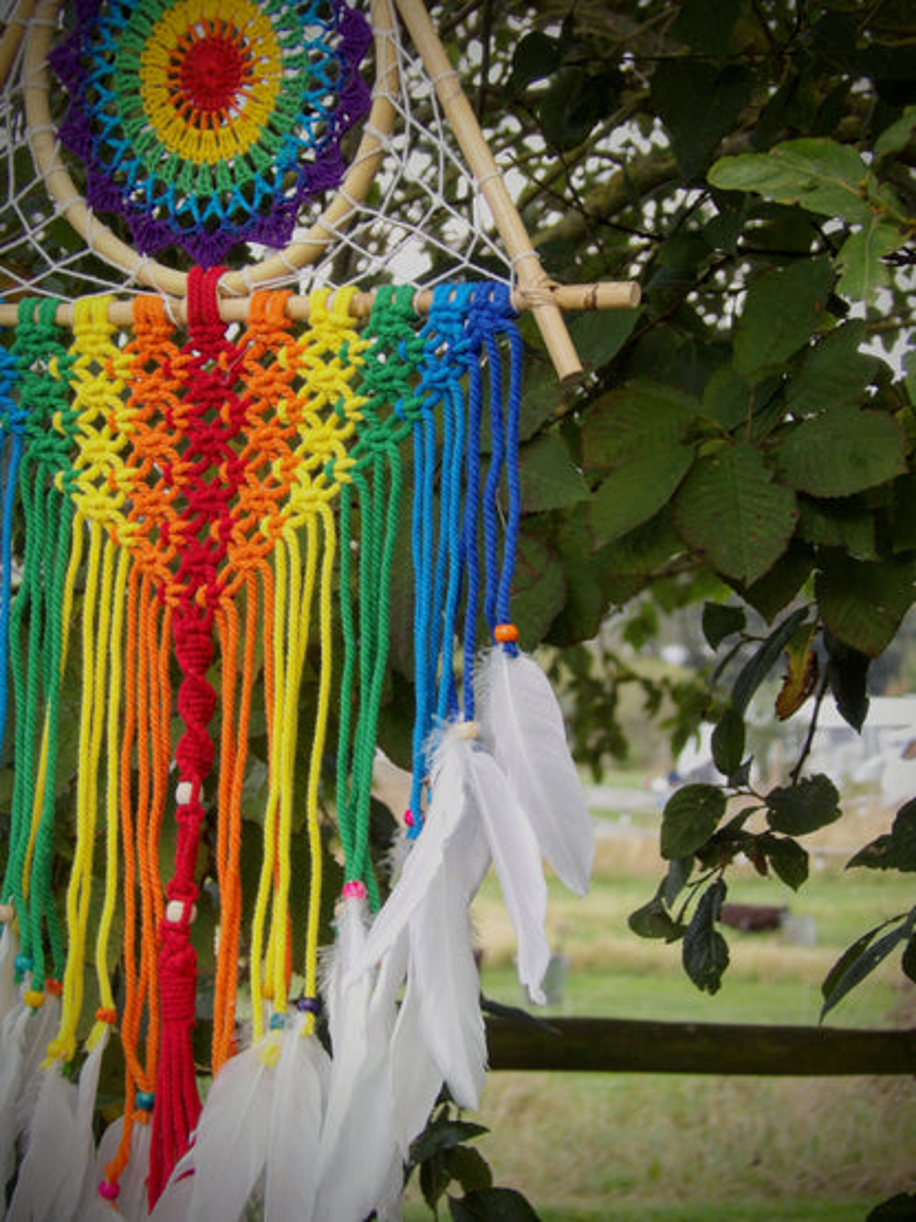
The camera sees the hanging cord @ [197, 696] at a depth of 78.1 cm.
The camera sees the yellow yarn cord @ [95, 648] at a depth of 80.6 cm.
The camera sees the green yarn cord @ [373, 564] at a depth of 78.6 cm.
